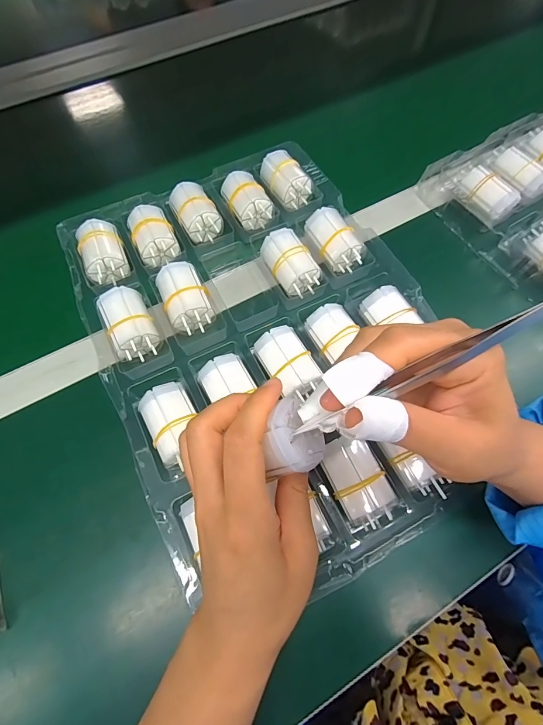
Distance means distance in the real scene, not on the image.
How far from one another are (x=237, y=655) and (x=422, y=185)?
18.05 inches

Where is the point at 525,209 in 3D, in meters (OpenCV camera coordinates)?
(0.278, -0.167, 0.394)

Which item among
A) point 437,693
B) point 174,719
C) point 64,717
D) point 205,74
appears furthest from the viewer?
point 205,74

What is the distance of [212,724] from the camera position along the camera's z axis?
17.0 cm

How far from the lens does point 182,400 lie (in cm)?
28.3

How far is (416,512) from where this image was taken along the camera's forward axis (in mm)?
260

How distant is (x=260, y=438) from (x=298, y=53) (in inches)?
65.10

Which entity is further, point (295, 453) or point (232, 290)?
point (232, 290)

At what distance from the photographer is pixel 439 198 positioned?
402mm

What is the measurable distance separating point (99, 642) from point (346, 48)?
6.123 ft

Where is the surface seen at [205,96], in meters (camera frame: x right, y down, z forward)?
(-0.223, -0.889, 1.206)

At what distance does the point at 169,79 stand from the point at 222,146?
254mm

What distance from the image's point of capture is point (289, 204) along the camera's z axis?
399mm

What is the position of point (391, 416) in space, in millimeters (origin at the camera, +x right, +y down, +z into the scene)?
(52, 23, 156)

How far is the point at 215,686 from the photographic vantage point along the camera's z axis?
173mm

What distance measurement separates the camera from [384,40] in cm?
139.4

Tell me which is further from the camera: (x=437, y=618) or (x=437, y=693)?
(x=437, y=618)

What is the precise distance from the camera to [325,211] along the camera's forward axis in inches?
14.05

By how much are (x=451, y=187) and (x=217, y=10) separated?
1.438 metres

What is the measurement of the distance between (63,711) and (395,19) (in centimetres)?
200.3

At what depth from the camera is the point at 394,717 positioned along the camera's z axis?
8.95 inches

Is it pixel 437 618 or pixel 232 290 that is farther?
pixel 232 290

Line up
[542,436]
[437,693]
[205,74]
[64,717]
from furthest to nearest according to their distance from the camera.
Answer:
1. [205,74]
2. [64,717]
3. [437,693]
4. [542,436]
